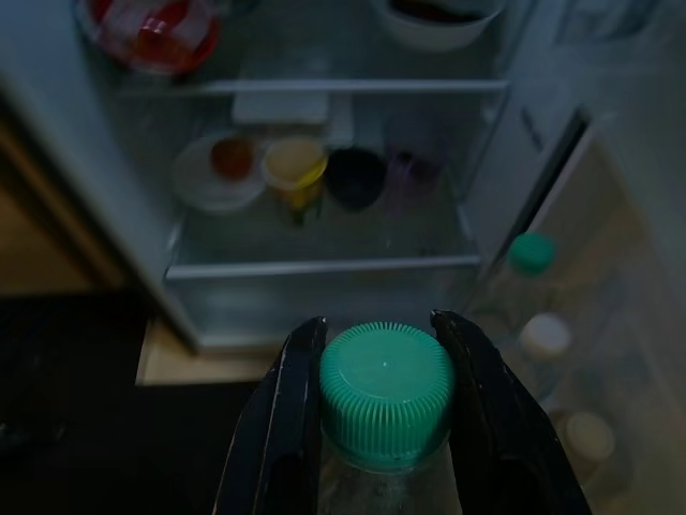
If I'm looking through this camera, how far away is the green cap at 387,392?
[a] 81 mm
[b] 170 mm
a
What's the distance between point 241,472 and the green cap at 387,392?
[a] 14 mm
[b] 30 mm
b
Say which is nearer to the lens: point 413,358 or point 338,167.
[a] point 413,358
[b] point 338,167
a
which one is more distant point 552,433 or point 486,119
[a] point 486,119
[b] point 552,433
a
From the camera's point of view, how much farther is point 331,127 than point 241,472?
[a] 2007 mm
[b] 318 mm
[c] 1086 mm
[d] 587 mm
d
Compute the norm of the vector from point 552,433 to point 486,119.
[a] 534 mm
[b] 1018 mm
a
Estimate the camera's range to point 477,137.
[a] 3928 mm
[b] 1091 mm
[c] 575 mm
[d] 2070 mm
c
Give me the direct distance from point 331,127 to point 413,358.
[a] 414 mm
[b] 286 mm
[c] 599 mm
c
